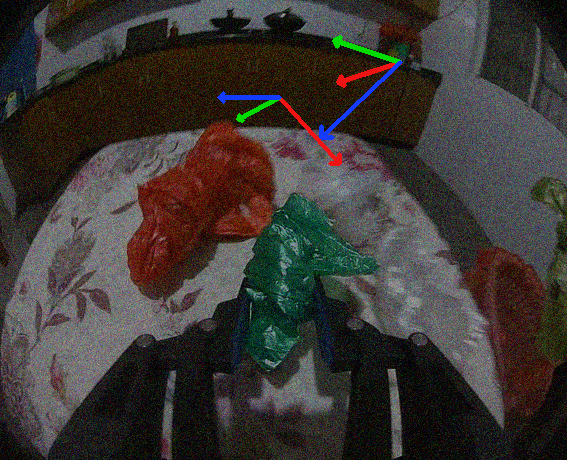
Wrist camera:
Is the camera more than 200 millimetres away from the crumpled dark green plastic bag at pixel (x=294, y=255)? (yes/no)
No.
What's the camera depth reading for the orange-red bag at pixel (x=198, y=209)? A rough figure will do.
Roughly 152 millimetres from the viewpoint.
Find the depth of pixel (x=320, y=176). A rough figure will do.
Estimated at 203 millimetres.
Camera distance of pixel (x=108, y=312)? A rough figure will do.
Looks like 124 millimetres.
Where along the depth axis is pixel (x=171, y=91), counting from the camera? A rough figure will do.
Its depth is about 1108 millimetres.
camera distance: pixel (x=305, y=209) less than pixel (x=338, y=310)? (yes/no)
No.
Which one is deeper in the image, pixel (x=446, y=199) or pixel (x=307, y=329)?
Pixel (x=446, y=199) is farther.
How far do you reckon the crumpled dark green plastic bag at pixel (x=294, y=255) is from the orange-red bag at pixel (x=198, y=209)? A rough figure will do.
That's roughly 85 millimetres.
